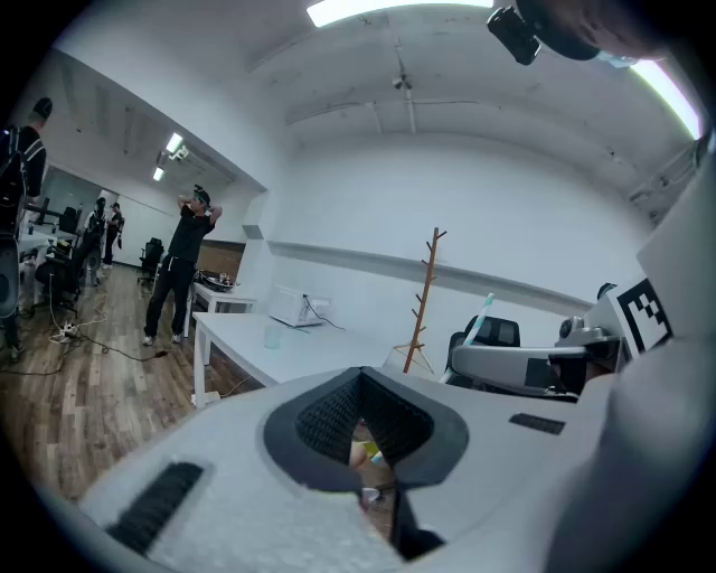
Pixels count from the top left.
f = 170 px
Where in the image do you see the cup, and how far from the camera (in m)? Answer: <271, 335>, 0.69 metres
